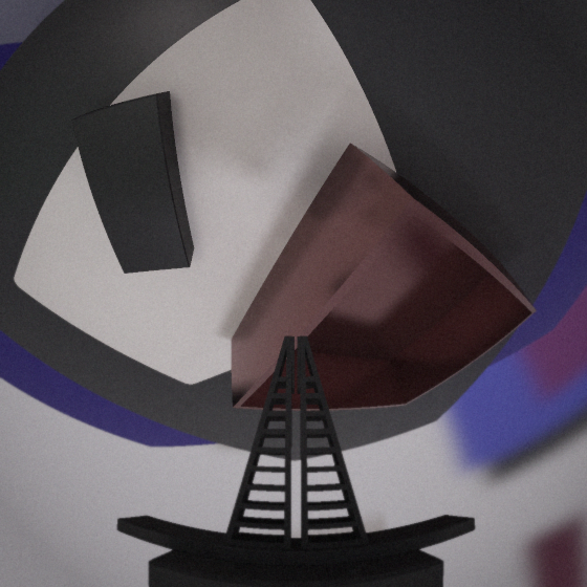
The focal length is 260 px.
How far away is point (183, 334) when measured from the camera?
0.887ft

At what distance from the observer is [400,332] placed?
332 millimetres

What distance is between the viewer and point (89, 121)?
8.7cm

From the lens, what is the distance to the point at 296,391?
276mm

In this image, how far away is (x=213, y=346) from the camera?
0.965ft

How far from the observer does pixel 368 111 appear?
132 millimetres

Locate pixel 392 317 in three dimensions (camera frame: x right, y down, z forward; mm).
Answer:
(119, 28, 299)

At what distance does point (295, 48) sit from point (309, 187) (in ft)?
0.308

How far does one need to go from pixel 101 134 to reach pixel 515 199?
13.65 inches

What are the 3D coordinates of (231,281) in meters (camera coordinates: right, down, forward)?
(-0.054, -0.010, 0.223)

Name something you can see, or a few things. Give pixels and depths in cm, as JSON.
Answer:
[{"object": "bin", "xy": [389, 309], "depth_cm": 28.6}, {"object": "box", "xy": [137, 181], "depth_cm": 12.1}]

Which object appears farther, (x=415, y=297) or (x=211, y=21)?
(x=415, y=297)

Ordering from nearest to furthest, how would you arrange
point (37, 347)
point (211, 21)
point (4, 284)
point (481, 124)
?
point (211, 21) < point (481, 124) < point (4, 284) < point (37, 347)

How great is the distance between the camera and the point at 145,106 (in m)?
0.092

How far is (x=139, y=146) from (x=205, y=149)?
0.141 ft

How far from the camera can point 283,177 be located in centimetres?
16.1

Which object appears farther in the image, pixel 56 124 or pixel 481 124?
pixel 481 124

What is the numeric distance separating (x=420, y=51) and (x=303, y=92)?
8.4cm
